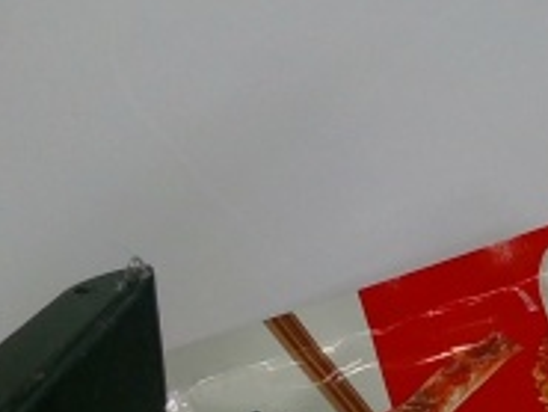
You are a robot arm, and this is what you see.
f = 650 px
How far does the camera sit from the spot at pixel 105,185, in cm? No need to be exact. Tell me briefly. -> Relative to the camera, the spot at pixel 105,185 sits at a depth of 20cm.
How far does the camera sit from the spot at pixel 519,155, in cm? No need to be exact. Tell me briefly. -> Relative to the camera, the spot at pixel 519,155 sits at a depth of 18cm.
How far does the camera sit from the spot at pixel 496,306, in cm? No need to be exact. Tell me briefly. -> Relative to the camera, the spot at pixel 496,306 sits at a depth of 14cm.
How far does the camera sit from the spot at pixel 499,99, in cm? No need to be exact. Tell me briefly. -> Relative to the camera, the spot at pixel 499,99 sits at a depth of 19cm.
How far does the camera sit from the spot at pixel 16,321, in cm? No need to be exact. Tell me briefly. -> Relative to the camera, the spot at pixel 16,321 sits at a depth of 18cm.
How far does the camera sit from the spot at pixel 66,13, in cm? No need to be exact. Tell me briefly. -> Relative to the camera, the spot at pixel 66,13 sits at a depth of 25cm.
